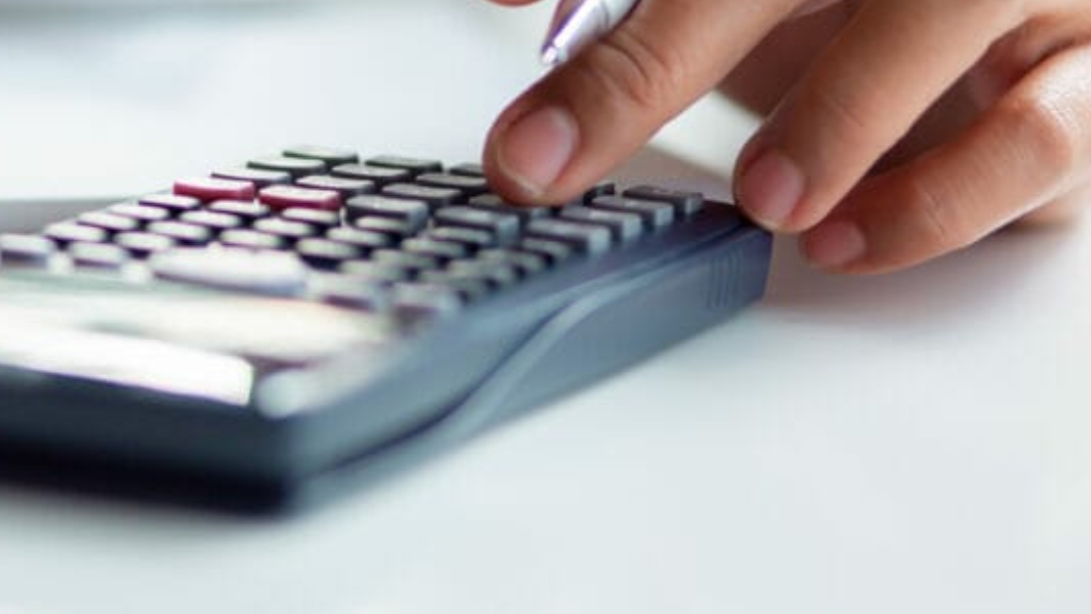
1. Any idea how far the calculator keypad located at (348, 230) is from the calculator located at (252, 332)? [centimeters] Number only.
5.4
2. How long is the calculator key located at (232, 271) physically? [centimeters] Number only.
2.5
